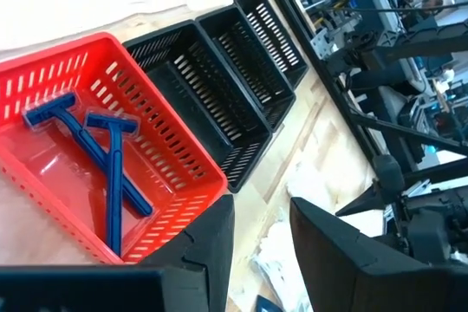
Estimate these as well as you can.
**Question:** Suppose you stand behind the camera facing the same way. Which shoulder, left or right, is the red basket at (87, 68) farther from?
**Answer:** right

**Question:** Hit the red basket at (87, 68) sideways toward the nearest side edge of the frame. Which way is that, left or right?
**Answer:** left

